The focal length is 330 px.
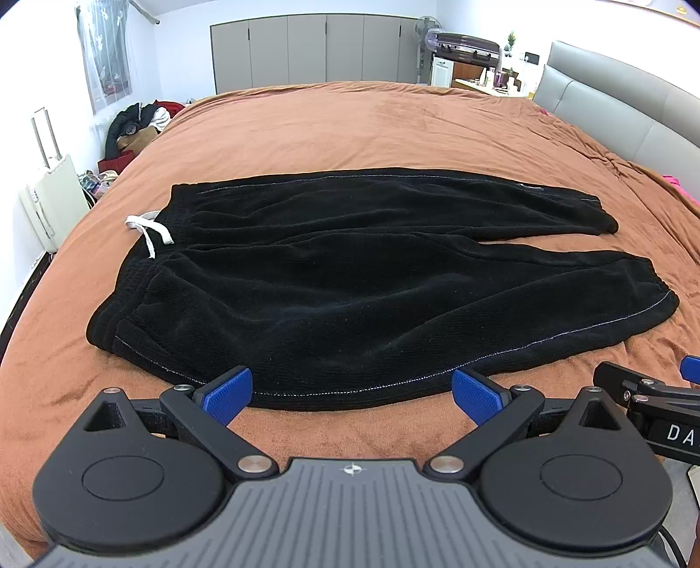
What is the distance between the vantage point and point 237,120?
86.9 cm

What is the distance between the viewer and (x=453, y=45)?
1945 mm

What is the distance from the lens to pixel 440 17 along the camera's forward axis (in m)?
2.532

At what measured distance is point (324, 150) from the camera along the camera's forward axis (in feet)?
2.209

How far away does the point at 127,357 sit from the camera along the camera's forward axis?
26.9 cm

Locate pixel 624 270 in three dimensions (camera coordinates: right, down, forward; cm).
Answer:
(41.4, -3.0, 37.8)

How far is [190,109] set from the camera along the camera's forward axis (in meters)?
1.046

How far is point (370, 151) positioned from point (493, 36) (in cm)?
240.4

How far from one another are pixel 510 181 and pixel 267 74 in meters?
3.336

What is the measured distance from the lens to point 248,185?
0.545 metres

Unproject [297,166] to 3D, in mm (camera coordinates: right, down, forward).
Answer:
(-113, -244, 610)

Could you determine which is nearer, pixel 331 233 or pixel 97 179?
pixel 331 233

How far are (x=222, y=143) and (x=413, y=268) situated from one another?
0.627 meters

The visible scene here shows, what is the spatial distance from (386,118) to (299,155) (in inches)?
15.33

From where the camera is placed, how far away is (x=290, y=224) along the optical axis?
0.461m

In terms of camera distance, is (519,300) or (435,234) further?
(435,234)

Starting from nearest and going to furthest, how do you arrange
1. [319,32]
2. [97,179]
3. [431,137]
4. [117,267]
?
[117,267], [431,137], [97,179], [319,32]

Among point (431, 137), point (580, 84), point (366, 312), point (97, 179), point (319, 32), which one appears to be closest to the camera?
point (366, 312)

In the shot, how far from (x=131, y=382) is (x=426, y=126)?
0.922 metres

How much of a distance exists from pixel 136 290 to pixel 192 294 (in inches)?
3.38

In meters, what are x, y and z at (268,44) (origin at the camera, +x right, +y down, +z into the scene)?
(-0.911, -2.590, 2.663)

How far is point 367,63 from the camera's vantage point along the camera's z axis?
9.692ft

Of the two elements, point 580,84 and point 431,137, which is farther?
point 580,84
